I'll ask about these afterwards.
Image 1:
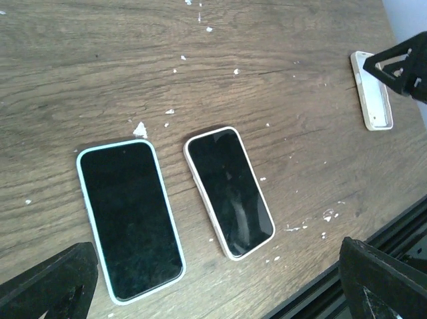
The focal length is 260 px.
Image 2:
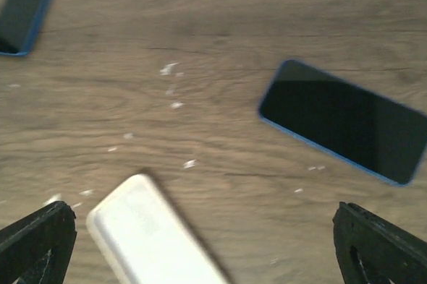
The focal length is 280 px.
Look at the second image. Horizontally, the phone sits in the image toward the right.
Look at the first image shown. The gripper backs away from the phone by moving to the right.
